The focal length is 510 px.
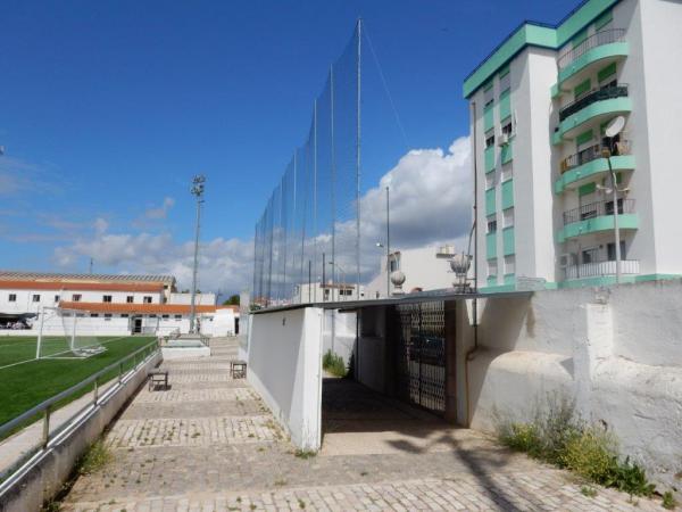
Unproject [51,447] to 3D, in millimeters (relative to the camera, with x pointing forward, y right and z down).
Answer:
(5355, -3035, 2010)

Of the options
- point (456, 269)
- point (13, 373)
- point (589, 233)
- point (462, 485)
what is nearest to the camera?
point (462, 485)

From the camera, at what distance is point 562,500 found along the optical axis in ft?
17.6

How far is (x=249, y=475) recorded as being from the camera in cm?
639

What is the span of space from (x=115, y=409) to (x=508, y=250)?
20948mm

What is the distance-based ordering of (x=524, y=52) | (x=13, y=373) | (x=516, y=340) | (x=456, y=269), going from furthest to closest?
(x=524, y=52), (x=13, y=373), (x=456, y=269), (x=516, y=340)

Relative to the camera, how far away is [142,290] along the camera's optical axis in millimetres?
68000

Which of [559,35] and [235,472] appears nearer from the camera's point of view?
[235,472]

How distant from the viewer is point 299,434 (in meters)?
7.80

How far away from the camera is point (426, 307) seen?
10922mm

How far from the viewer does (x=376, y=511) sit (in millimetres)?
5180

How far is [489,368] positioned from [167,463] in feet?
16.7

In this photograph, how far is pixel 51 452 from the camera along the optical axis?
5.31 meters

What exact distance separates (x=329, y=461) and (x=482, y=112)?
1042 inches

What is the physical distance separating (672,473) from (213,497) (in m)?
4.75

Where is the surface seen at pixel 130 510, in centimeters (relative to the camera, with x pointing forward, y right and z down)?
(511, -211, 254)

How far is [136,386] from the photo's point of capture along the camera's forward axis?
14.6 m

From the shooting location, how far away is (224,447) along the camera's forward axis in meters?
7.86

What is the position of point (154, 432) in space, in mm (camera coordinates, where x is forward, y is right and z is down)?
(8883, -3254, 3076)

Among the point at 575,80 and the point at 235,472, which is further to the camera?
the point at 575,80

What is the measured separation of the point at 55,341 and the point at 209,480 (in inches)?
1080

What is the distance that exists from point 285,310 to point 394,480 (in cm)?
487
